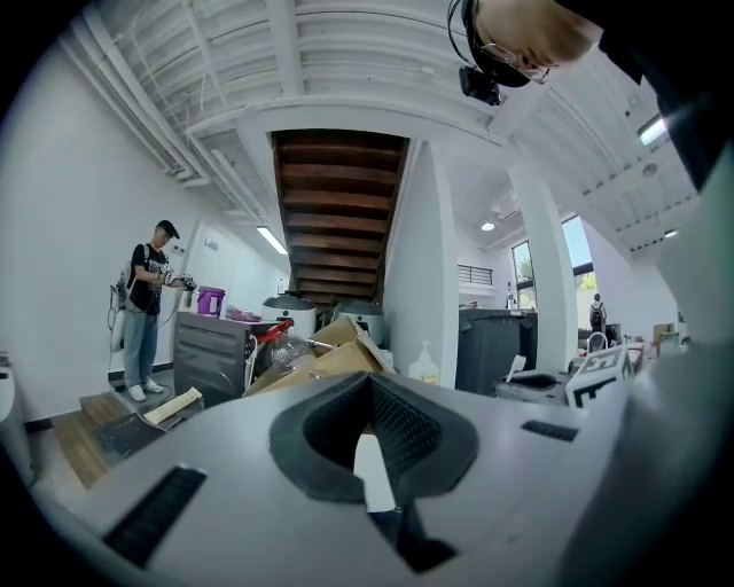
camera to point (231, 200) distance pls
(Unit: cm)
179.6 centimeters

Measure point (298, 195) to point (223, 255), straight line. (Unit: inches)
69.7 inches

